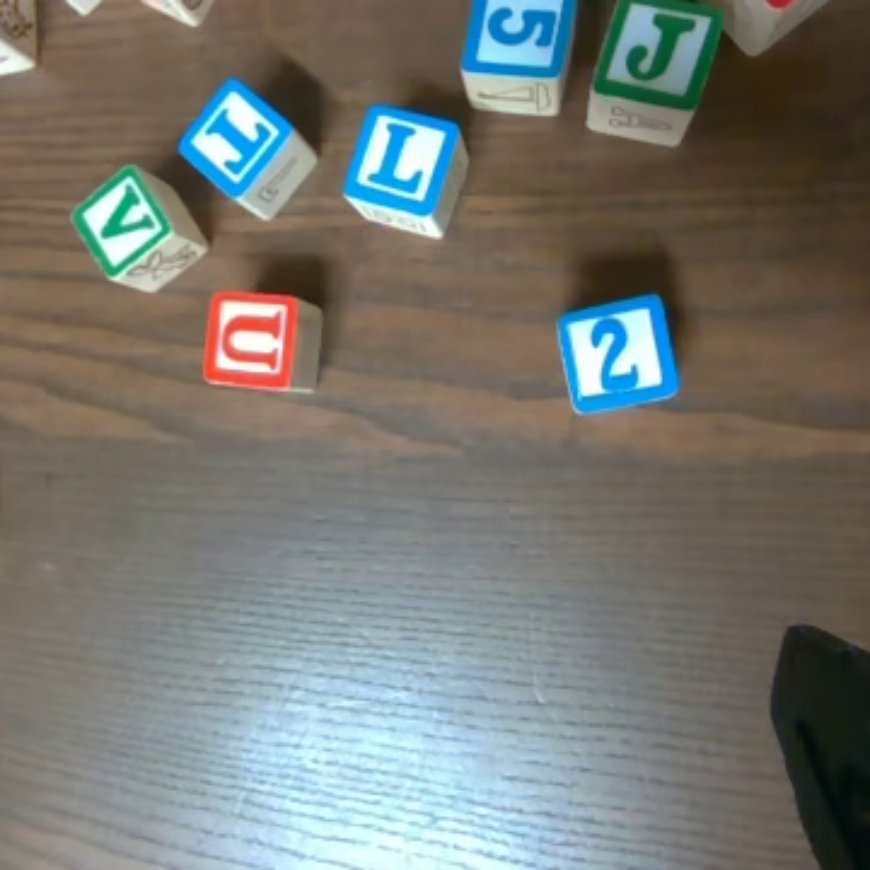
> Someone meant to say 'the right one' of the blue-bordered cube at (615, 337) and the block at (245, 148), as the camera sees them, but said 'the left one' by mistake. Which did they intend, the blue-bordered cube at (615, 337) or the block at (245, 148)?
the blue-bordered cube
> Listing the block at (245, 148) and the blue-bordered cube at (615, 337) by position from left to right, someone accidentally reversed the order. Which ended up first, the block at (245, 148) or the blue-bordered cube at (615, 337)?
the blue-bordered cube
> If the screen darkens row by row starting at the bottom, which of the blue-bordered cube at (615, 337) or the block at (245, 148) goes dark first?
the blue-bordered cube
